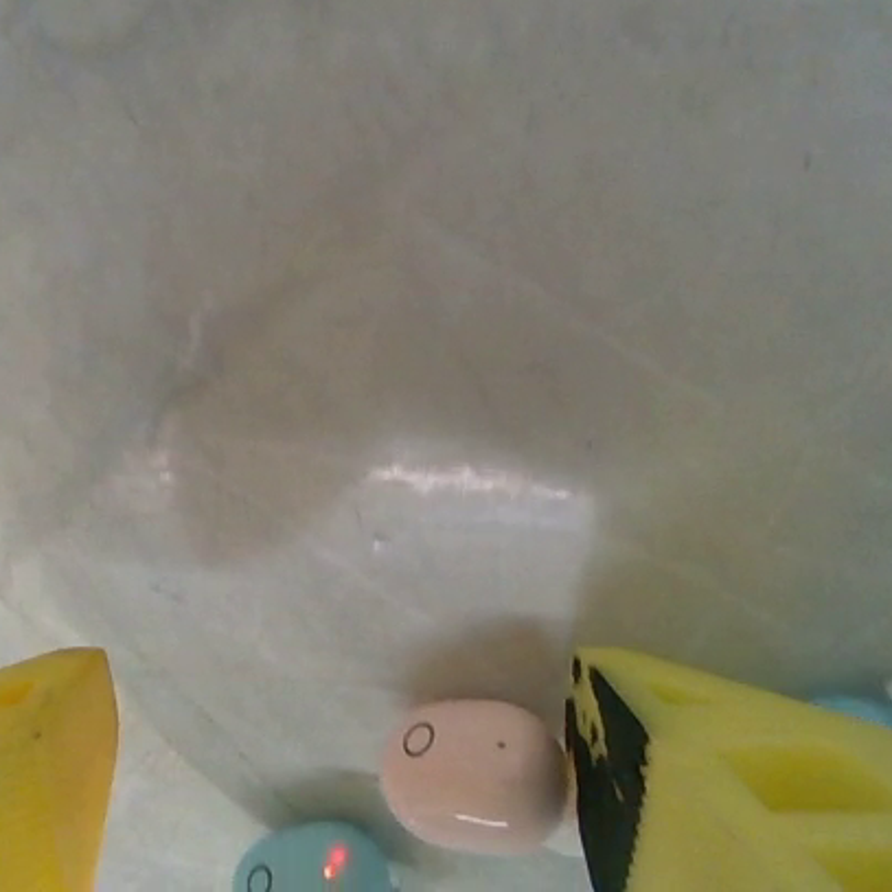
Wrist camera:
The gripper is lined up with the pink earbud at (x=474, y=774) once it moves 1.5 cm to the right and 0.9 cm down.
